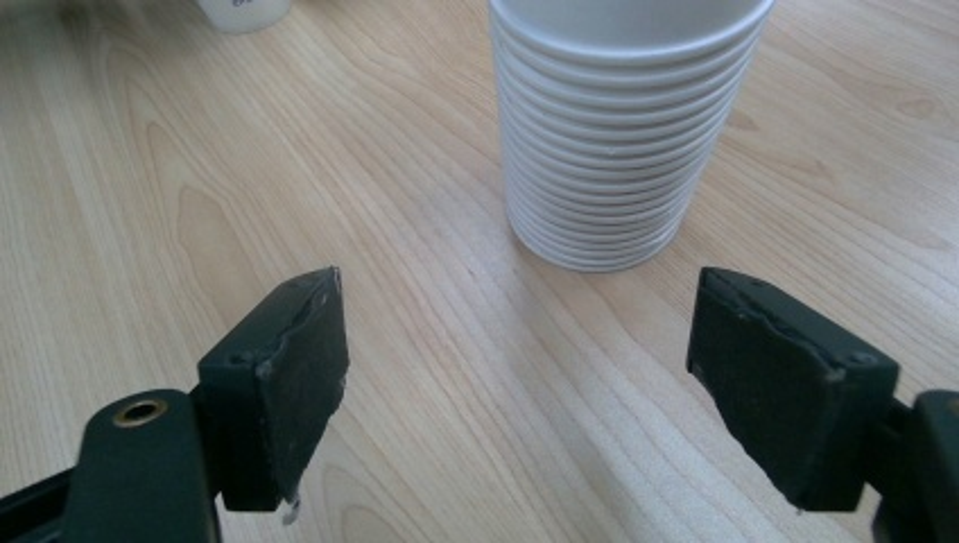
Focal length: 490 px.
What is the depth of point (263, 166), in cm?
23.9
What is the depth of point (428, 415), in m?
0.169
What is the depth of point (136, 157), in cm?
25.2
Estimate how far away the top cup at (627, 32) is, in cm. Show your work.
Real size ≈ 5.5 cm
Opposite edges: (510, 32), (747, 32)
Size in the image = 747 − 510 = 237 px
Depth = focal length × real size ÷ size in the image = 490 × 5.5 ÷ 237 = 11.4 cm
